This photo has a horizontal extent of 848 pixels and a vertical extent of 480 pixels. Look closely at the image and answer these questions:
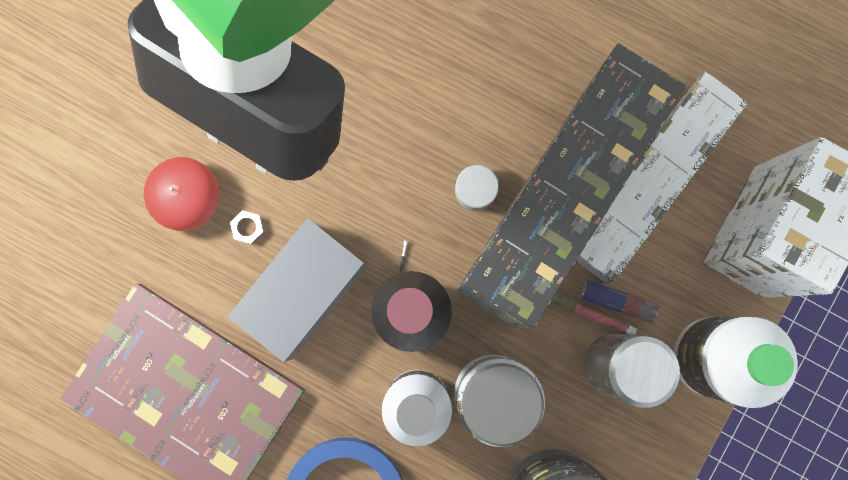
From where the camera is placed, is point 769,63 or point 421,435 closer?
point 421,435

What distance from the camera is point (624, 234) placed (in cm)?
89.1

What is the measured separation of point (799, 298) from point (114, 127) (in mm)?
1309

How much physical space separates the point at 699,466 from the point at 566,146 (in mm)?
332

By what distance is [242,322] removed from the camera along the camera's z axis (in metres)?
0.863

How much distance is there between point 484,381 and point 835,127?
15.86 inches

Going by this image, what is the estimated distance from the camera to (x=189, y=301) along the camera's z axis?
0.925 metres

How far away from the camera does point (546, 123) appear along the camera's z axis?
0.936 metres

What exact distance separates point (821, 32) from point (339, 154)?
1.450 ft

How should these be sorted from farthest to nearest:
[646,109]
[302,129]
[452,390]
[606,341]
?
1. [452,390]
2. [606,341]
3. [646,109]
4. [302,129]

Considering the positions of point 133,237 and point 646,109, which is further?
point 133,237

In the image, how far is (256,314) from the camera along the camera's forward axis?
86.4 cm

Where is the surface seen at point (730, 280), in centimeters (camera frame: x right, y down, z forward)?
(26.8, 3.5, 92.6)

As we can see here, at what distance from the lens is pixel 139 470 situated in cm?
91.5

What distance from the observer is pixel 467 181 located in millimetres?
904

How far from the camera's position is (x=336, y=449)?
2.927 ft

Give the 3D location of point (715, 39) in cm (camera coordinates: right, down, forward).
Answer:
(25.9, -17.8, 94.2)
